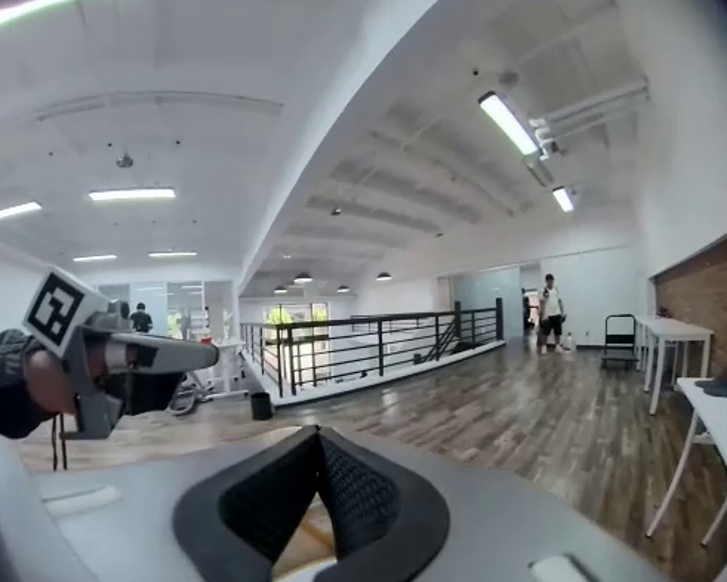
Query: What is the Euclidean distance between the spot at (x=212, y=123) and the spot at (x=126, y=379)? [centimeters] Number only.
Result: 338.9
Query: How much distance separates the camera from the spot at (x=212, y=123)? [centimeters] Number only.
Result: 210.2
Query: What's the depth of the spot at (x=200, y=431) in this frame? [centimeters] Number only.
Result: 152.8
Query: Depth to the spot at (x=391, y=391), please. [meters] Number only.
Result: 2.844
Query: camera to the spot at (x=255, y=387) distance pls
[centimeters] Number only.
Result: 292.3
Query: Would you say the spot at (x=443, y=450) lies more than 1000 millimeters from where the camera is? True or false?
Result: true
